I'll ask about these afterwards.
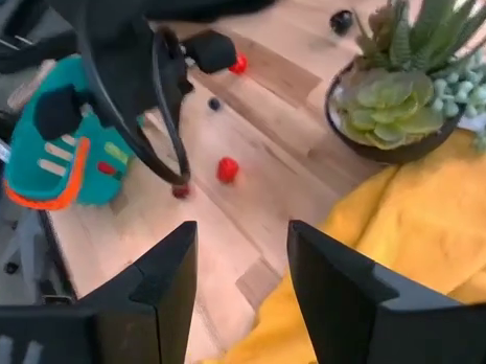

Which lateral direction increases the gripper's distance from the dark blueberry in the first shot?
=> Left.
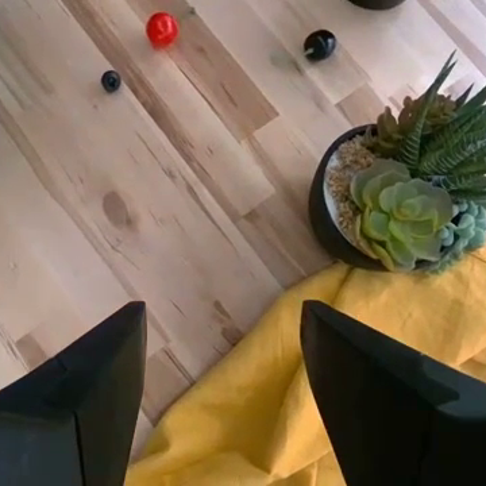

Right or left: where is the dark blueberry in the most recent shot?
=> Right.
